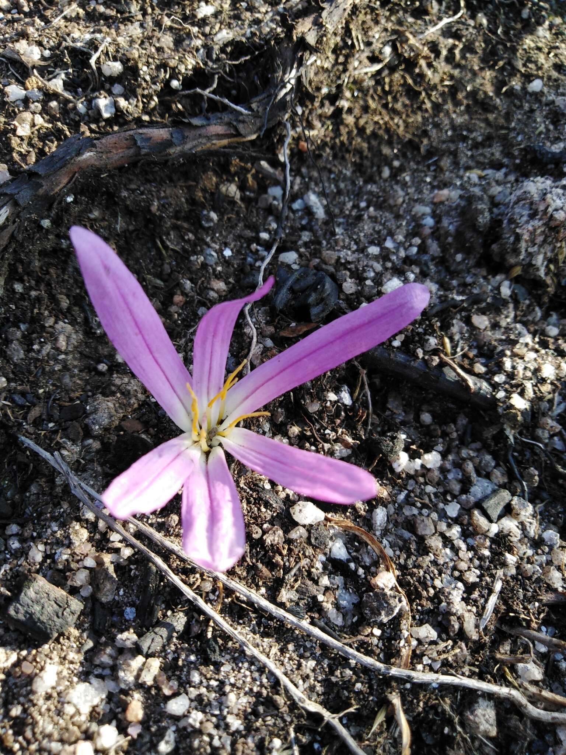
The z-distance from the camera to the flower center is 0.105 m.
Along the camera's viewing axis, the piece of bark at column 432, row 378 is 0.118 m out.
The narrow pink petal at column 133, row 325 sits 0.097 m from the camera.
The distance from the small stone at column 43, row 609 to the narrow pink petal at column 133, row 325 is 0.038 m.
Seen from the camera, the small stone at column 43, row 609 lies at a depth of 0.097 m.
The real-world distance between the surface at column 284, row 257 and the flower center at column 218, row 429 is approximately 0.036 m.
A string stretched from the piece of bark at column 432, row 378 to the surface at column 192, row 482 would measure 0.043 m.
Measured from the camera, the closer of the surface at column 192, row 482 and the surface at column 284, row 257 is the surface at column 192, row 482.
